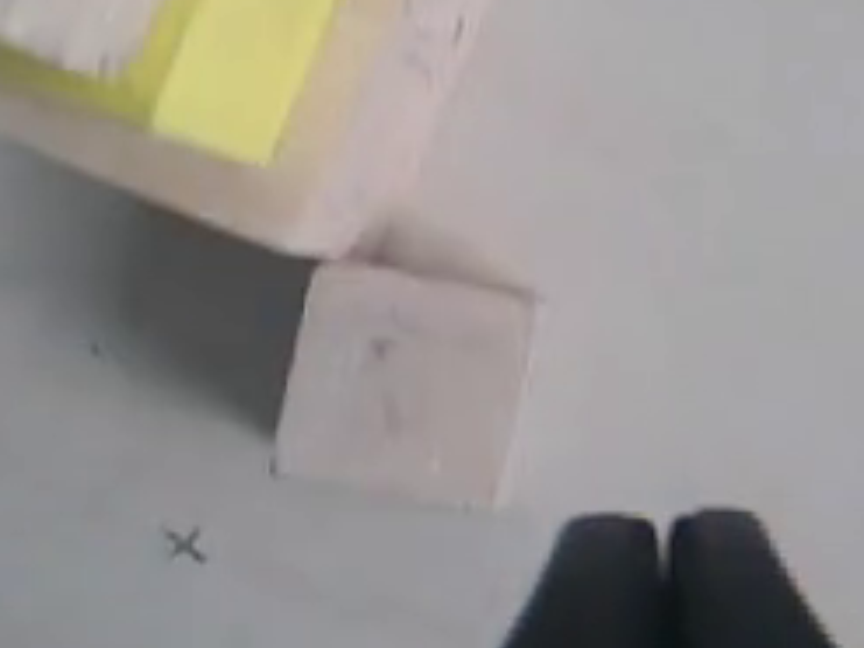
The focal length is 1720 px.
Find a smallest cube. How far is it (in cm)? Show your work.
Location: (404, 404)
Opposite edges: (294, 364), (520, 409)
Size in pixels = sqrt((520 - 294)^2 + (409 - 364)^2) = 230 px
Real size ≈ 3.9 cm
Distance = focal length * real size / size in pixels = 1720 * 3.9 / 230 = 29.2 cm
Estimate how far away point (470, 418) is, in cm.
29.1
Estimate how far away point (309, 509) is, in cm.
32.9
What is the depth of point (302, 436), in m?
0.291
